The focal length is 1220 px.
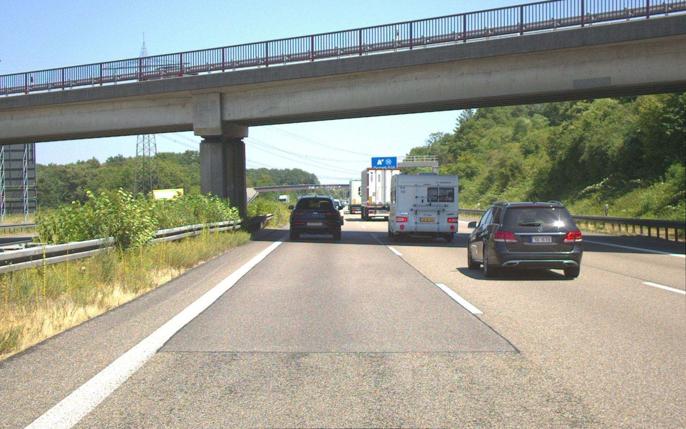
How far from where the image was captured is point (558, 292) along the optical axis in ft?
67.0

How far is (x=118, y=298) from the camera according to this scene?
1814cm

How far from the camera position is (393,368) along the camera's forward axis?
440 inches

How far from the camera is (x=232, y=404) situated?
359 inches

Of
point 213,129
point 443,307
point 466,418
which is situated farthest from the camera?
point 213,129

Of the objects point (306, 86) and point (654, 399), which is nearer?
point (654, 399)

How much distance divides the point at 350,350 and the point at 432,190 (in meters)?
30.3

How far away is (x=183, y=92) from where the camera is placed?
163 ft

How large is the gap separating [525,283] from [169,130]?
40.4 meters

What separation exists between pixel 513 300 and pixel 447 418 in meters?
10.4

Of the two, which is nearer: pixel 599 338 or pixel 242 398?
pixel 242 398

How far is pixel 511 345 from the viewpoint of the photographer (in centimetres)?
1289

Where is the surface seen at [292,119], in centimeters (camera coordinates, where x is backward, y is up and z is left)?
(-5353, 395, 212)

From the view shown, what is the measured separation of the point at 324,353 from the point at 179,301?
21.3 feet

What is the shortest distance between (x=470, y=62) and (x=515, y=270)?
20.1m

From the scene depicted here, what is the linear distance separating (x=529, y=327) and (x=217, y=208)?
2851 centimetres

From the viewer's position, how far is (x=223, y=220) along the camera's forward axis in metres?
39.1

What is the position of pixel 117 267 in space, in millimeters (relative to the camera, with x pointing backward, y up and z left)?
(-21194, -985, 3863)

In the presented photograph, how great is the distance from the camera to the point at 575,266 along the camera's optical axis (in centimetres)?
2172

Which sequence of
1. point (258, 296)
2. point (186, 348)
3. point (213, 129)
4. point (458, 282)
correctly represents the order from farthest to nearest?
point (213, 129) → point (458, 282) → point (258, 296) → point (186, 348)

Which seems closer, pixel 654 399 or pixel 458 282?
pixel 654 399

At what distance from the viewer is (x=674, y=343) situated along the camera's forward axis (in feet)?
42.9

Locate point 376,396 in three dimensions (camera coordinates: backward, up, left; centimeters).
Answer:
(-951, -144, -28)
